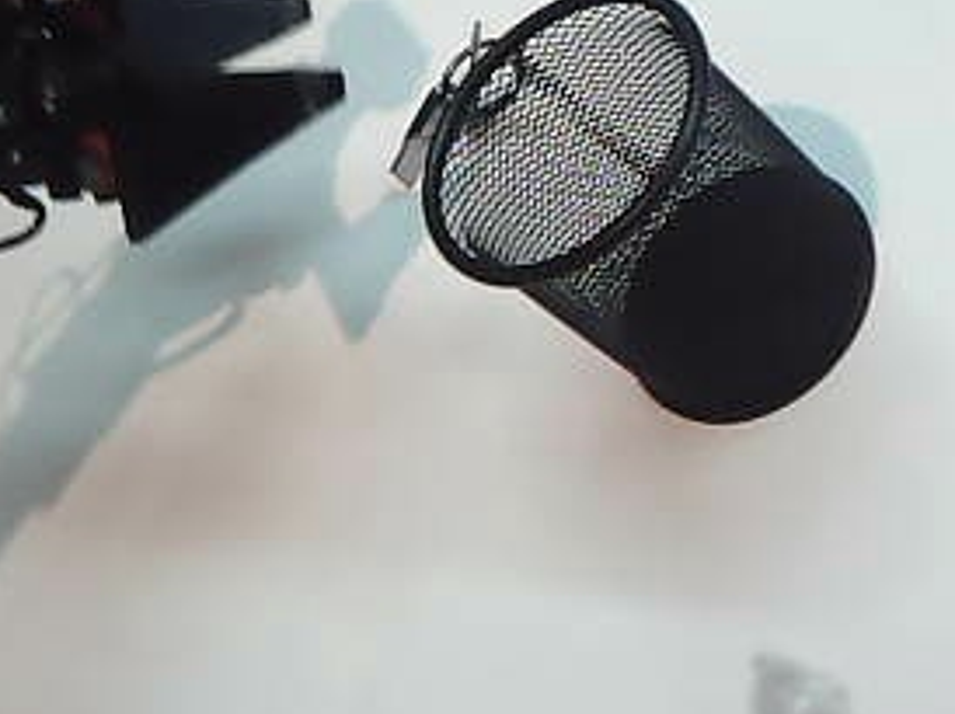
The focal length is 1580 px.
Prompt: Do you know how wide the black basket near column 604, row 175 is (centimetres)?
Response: About 7.5 centimetres

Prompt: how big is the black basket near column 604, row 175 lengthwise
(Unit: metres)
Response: About 0.129 metres

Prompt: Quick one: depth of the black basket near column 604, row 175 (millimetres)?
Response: About 460 millimetres

